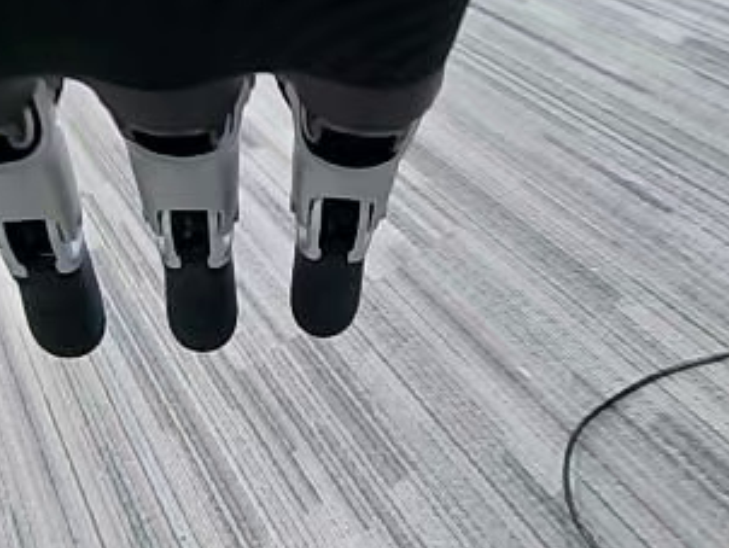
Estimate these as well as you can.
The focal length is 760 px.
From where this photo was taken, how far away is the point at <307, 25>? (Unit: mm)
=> It's 64 mm away.
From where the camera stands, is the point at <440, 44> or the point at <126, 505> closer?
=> The point at <440, 44> is nearer the lens.
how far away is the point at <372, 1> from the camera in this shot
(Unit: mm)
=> About 64 mm.
